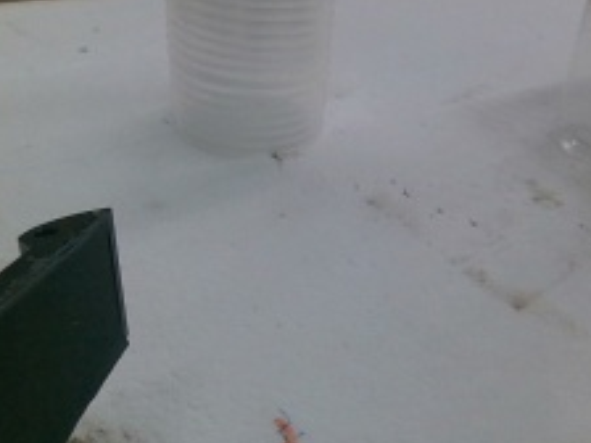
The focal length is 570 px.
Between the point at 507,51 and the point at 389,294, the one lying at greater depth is the point at 507,51.
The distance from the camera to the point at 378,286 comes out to 190 mm.
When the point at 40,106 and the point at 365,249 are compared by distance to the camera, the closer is the point at 365,249.
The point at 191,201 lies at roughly 222 mm from the camera.
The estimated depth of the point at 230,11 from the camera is 218 mm.
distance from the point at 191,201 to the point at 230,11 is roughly 73 mm
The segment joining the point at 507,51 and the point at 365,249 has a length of 265 mm.
